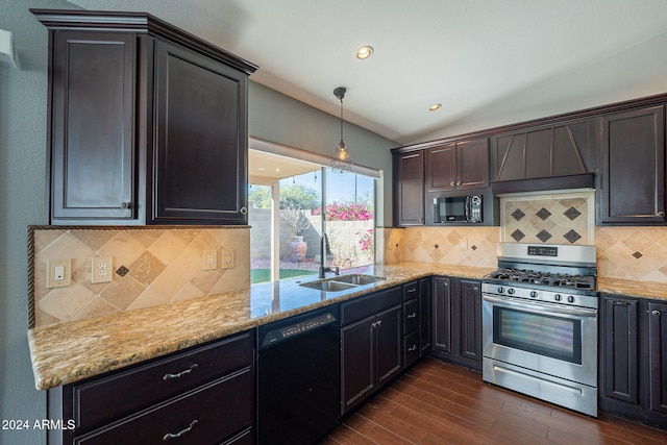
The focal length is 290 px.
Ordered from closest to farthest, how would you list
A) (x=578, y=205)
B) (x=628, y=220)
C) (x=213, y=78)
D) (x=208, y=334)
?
(x=208, y=334) → (x=213, y=78) → (x=628, y=220) → (x=578, y=205)

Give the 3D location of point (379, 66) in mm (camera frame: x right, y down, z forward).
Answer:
(371, -1252, 2326)

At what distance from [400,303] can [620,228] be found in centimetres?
216

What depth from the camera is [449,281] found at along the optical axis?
308 centimetres

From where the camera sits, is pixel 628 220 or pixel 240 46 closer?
pixel 240 46

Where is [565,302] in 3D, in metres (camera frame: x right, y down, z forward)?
(1.90, 0.66, 2.38)

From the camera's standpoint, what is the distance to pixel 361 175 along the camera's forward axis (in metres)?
3.60

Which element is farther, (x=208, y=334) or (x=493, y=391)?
(x=493, y=391)

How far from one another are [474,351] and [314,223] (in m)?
2.09

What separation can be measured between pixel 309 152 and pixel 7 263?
82.8 inches

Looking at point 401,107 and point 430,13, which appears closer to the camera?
point 430,13

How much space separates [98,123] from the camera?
1.37 meters

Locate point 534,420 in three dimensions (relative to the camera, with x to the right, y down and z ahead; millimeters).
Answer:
(1527, 1507, 2211)

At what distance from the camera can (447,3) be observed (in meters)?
1.81

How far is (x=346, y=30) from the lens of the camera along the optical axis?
1923 millimetres

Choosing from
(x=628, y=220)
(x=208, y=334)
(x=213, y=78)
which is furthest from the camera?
(x=628, y=220)

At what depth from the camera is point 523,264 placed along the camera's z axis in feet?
10.2

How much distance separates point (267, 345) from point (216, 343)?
30 cm

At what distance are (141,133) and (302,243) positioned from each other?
76.9 inches

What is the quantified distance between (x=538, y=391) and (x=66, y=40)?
3.92m

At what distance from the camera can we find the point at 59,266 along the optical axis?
145 cm

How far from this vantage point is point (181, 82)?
5.02 ft

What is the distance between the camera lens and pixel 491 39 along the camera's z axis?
7.02ft
